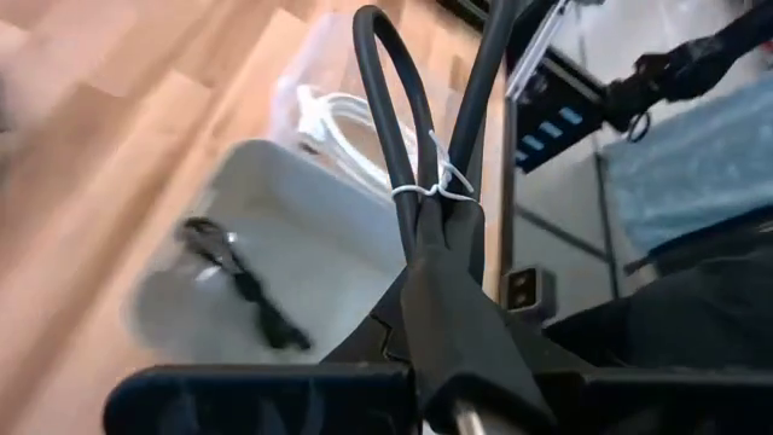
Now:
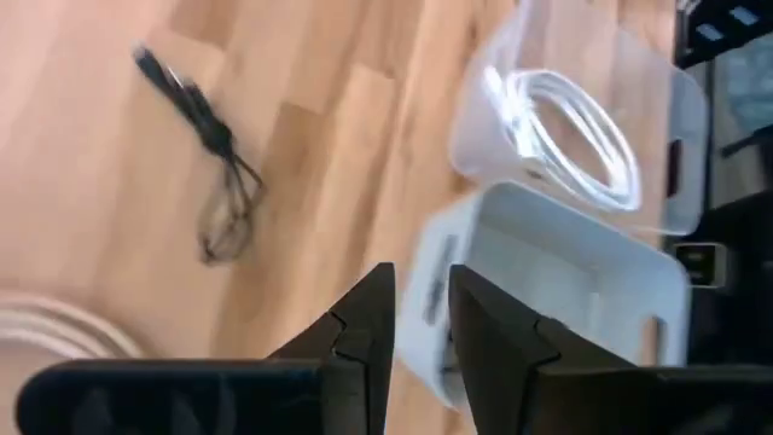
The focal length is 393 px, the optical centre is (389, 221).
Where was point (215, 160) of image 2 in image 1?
out of view
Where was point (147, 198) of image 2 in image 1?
out of view
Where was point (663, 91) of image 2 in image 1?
[494, 149]
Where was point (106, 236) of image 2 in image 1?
out of view
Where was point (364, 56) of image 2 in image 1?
[183, 65]
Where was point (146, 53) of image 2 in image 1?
out of view
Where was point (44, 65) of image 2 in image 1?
out of view
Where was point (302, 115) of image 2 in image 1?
[101, 96]
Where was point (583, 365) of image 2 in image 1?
on the gripper
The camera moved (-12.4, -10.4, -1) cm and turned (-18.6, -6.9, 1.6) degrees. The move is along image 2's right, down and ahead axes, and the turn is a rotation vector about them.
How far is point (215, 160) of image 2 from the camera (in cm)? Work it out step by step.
Match in image 1: out of view, so can't triangulate
Depth by eye ≈ 25.4 cm
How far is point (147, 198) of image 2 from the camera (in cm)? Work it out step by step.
Match in image 1: out of view, so can't triangulate
Depth by eye ≈ 23.7 cm
